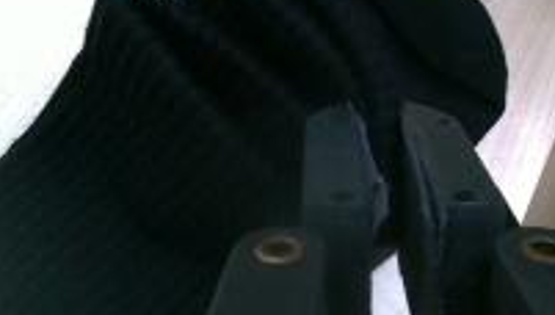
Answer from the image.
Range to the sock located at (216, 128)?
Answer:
12.2 cm.
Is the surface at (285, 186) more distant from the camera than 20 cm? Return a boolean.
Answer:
False
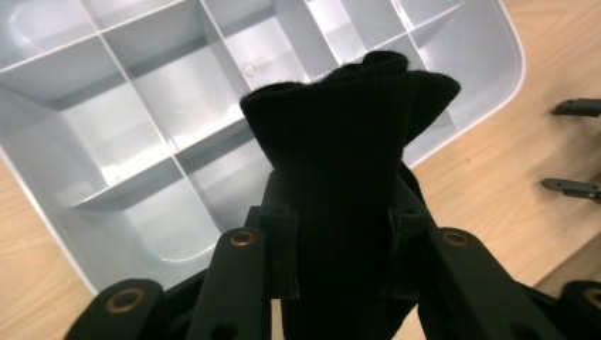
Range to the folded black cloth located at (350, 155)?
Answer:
7.1 cm.
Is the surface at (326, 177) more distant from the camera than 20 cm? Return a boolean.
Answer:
False
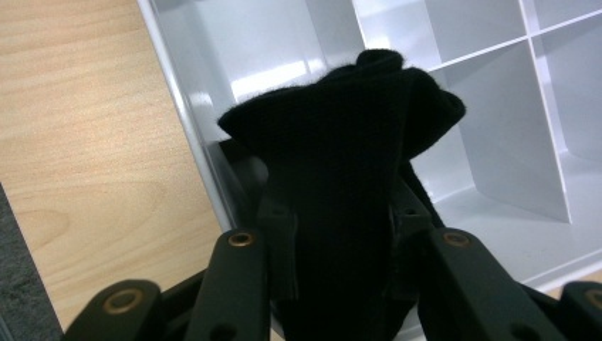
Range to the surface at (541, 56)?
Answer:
17.2 cm.
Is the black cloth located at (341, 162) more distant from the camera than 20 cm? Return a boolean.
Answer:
False
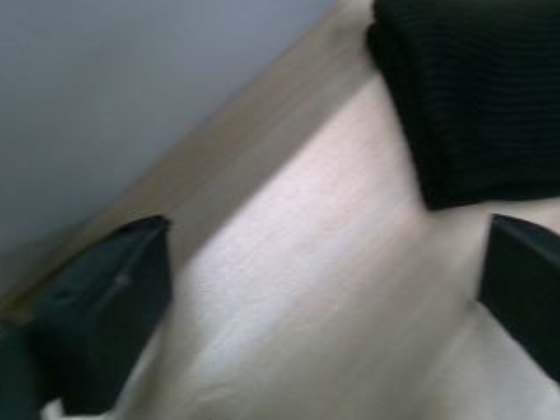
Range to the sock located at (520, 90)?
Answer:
12.0 cm.
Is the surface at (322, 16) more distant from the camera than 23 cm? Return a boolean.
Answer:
False
